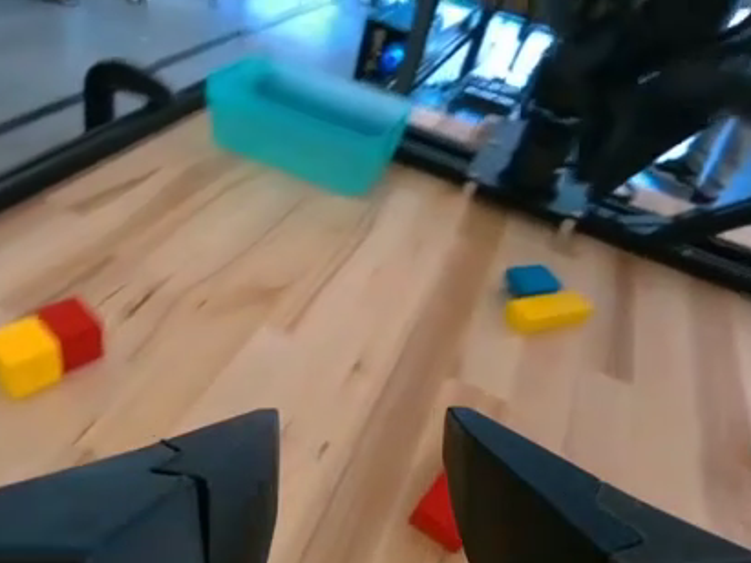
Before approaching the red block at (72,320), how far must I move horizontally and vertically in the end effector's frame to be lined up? The sideways and vertical offset from the gripper's axis to the red block at (72,320) is 6.0 inches to the left and 2.3 inches down.
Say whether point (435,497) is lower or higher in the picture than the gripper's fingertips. In the picture, point (435,497) appears lower than the gripper's fingertips.
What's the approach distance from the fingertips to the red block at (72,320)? 9.3 inches from the fingertips.
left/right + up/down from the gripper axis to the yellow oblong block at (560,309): Shift 7.7 inches to the right and 3.6 inches down.
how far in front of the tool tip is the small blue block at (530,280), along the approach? Approx. 15.2 inches.
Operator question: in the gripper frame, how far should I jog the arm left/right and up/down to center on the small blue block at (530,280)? To line the gripper up with the small blue block at (530,280) in its own frame, it should move 6.9 inches to the right and 2.8 inches down.
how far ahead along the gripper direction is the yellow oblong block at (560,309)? Still 14.4 inches.
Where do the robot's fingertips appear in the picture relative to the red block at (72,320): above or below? The robot's fingertips appear below the red block at (72,320) in the picture.
